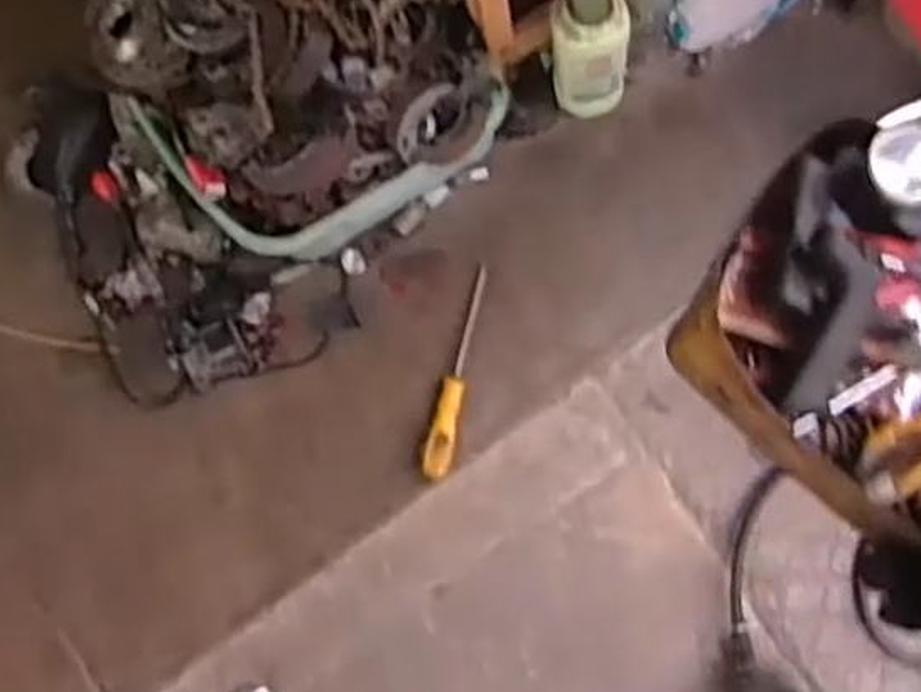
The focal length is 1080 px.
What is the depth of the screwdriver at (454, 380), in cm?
125.6
